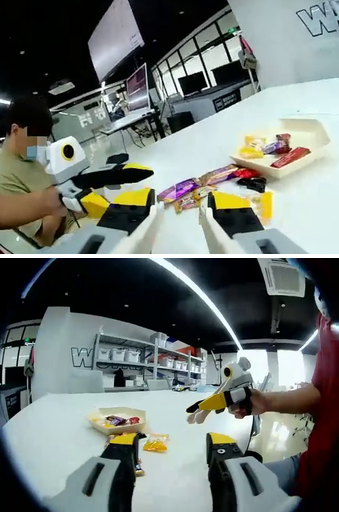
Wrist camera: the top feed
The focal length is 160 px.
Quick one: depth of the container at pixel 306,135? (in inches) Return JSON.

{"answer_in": 10.5}

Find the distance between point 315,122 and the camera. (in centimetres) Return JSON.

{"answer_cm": 25.2}

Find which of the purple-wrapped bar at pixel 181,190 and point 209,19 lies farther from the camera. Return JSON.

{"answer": "point 209,19"}

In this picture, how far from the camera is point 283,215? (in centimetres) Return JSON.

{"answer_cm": 14.5}

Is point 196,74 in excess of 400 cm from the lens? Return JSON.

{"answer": false}

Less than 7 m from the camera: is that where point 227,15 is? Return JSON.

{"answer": true}

